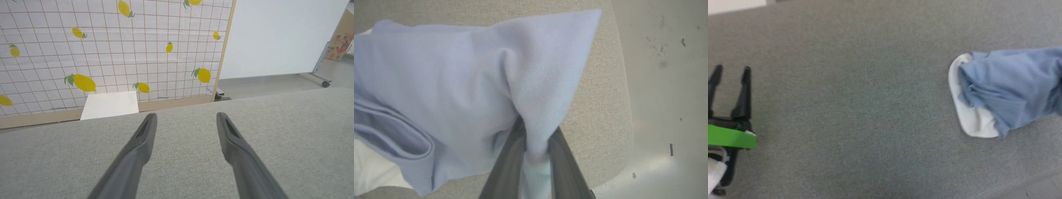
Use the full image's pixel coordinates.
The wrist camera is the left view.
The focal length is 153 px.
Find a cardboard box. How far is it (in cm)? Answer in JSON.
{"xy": [345, 34], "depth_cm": 163.4}
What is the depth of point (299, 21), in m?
0.958
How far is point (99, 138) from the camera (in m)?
0.222
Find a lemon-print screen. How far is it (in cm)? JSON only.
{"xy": [100, 46], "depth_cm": 57.3}
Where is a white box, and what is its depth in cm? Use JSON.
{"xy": [110, 104], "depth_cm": 62.4}
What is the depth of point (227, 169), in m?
0.188
